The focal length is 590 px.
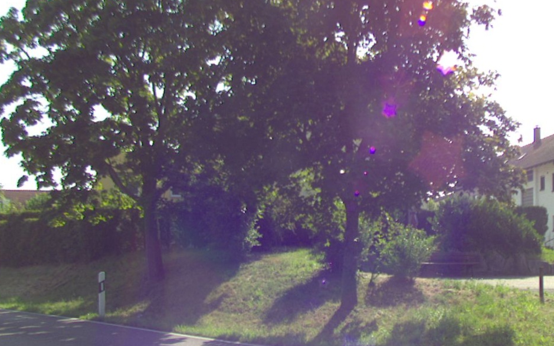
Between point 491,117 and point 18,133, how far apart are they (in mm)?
11619

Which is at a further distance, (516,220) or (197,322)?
(516,220)

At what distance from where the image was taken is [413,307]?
445 inches

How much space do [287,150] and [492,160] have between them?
3930 mm

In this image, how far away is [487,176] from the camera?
9731 mm

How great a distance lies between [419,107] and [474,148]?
1.26 m

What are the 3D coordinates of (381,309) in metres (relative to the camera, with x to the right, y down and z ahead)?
(2.09, 2.63, 11.41)

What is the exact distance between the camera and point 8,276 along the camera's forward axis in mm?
23897

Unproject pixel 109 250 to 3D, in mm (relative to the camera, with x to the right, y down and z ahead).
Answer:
(-5920, 2718, 21477)

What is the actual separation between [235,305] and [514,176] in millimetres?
6655

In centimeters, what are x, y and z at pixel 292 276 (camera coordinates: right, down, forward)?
(42, 253, 1465)

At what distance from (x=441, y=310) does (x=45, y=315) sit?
32.4 feet

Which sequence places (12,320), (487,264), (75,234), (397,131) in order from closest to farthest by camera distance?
(397,131) → (12,320) → (487,264) → (75,234)

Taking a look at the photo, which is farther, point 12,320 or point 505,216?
point 505,216

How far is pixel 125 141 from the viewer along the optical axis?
15.9 meters

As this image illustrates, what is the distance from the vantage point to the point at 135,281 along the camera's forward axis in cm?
1750

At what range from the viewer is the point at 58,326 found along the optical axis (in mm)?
12300

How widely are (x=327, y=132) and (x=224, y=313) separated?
5006 millimetres

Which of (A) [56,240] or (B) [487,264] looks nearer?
(B) [487,264]

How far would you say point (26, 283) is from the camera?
21.9m

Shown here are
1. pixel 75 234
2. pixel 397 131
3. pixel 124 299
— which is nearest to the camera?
pixel 397 131

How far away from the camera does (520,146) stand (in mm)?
12431

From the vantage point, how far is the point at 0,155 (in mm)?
16890
